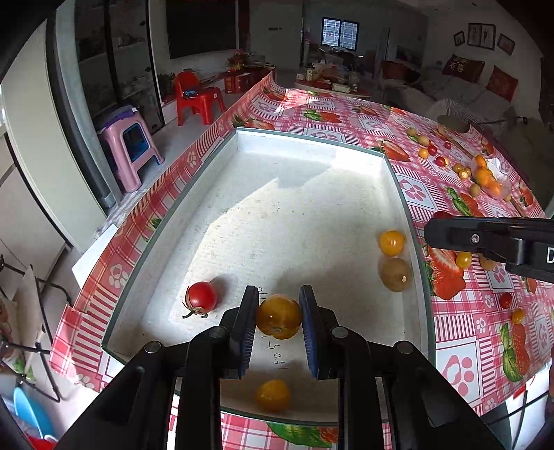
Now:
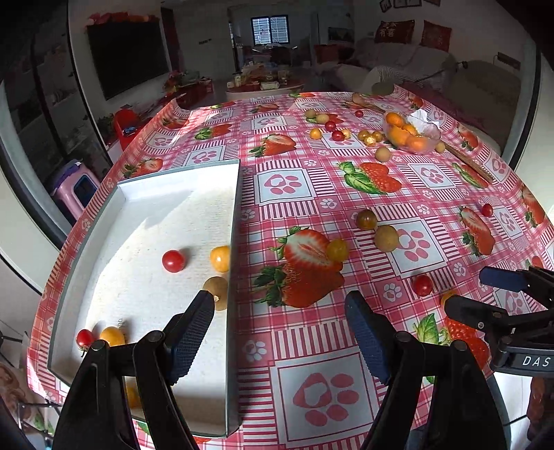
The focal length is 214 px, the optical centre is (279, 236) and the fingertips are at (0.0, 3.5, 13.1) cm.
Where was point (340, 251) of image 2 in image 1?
[468, 261]
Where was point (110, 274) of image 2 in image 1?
[230, 226]
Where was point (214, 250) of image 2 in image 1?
[388, 233]
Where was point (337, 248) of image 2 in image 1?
[467, 258]
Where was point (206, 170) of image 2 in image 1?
[345, 150]
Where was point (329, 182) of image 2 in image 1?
[444, 201]
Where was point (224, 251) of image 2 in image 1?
[401, 237]
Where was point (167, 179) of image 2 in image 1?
[299, 145]
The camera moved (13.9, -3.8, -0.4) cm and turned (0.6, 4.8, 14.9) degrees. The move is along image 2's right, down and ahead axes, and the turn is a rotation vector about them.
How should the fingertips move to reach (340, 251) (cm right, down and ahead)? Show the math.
Same point in image 1: (468, 261)
Lens distortion: too large to triangulate
Depth by eye ≈ 18.6 cm
Right of the camera ≈ 5.5 cm
Down from the camera ≈ 1.4 cm
From the fingertips = (right, down, depth) - fingertips = (5.5, 1.4, 18.6) - (0.0, 3.5, 13.1) = (5.5, -2.1, 5.5) cm
Between the fingers? no
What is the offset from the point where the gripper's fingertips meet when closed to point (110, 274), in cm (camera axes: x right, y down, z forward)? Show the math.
Same point in image 1: (230, 226)
Lens distortion: too large to triangulate
Depth by eye ≈ 19.2 cm
Right of the camera ≈ -20.0 cm
Down from the camera ≈ 4.4 cm
From the fingertips = (right, down, depth) - fingertips = (-20.0, 4.4, 19.2) - (0.0, 3.5, 13.1) = (-20.0, 0.9, 6.1) cm
Between the fingers? no
